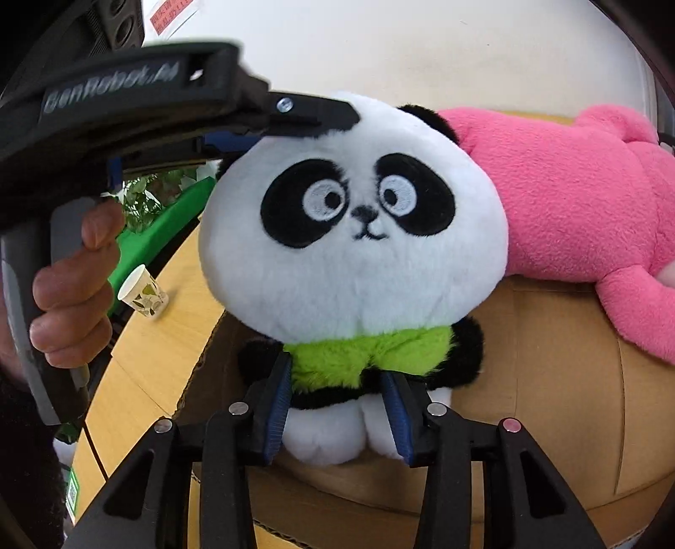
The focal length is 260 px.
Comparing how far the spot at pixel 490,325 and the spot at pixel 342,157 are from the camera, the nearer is the spot at pixel 342,157.
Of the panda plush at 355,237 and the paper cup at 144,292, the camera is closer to the panda plush.
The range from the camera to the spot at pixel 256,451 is 0.062 m.
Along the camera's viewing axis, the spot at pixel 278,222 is 0.096 m out.
